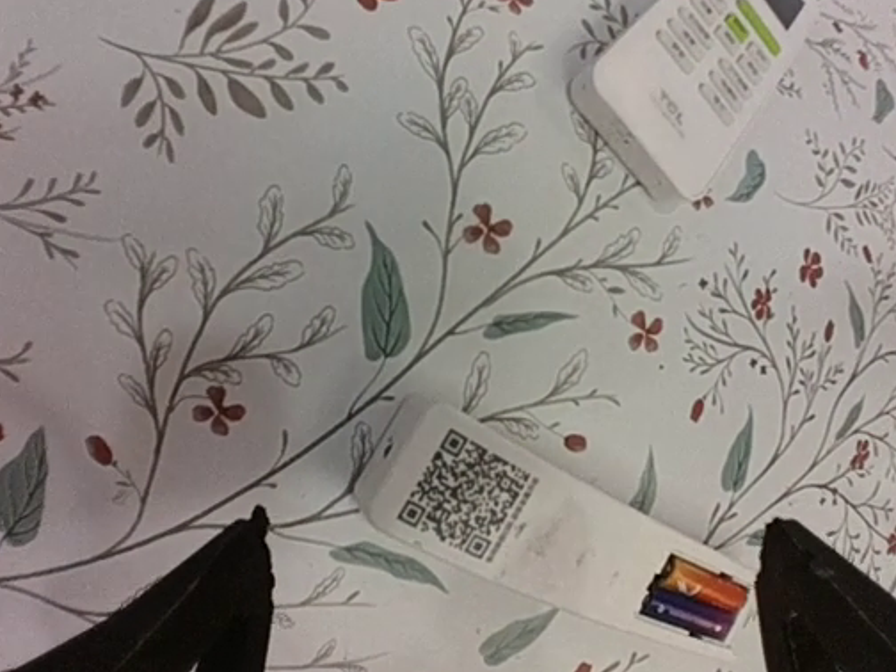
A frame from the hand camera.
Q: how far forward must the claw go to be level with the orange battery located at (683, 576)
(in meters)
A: 0.044 m
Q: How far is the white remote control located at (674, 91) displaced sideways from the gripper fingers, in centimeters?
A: 5.1 cm right
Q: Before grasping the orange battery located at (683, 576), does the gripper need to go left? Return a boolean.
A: false
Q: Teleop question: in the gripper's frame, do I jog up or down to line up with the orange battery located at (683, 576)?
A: down
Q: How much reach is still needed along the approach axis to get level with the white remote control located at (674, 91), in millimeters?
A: 127 mm
